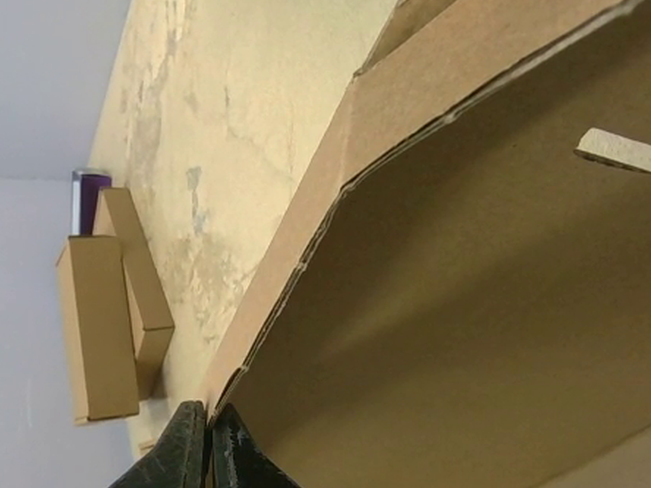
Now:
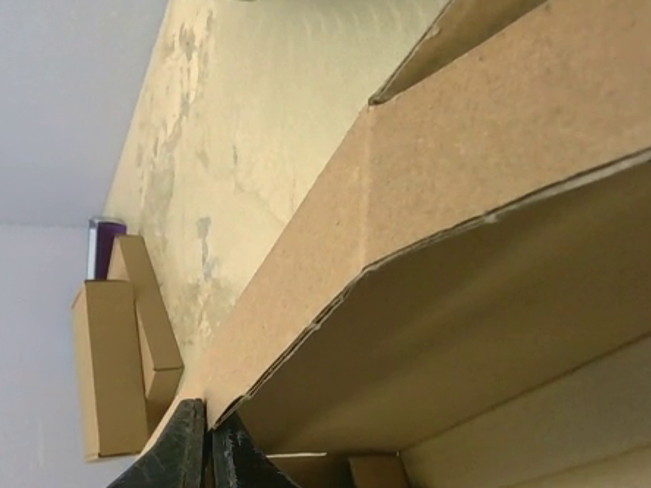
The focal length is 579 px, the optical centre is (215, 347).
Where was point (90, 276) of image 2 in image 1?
[74, 231]
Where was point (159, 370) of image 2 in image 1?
[148, 329]
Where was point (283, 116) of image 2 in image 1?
[280, 52]
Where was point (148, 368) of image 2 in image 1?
[138, 328]
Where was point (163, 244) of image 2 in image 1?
[150, 196]
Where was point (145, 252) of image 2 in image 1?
[132, 206]
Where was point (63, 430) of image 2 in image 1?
[52, 391]
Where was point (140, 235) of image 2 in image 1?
[125, 187]
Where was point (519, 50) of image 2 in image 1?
moved
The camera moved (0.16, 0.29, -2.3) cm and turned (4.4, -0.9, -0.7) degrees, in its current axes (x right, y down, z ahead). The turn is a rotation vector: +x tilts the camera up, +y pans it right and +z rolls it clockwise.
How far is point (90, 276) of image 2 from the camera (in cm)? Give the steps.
Same point in image 1: (74, 231)
Lens distortion: small
Corrected for the turn = (74, 231) rotated by (-4.4, 0.9, 0.7) degrees = (86, 275)
Parallax in x = 86 - 90 = -4 px, too small to triangulate
Depth by eye: about 77.5 cm
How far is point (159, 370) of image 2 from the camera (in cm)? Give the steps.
Same point in image 1: (148, 329)
Lens distortion: small
Corrected for the turn = (148, 329) rotated by (-4.4, 0.9, 0.7) degrees = (157, 373)
Parallax in y = 373 - 370 = 3 px, too small to triangulate
Depth by eye: about 56.0 cm
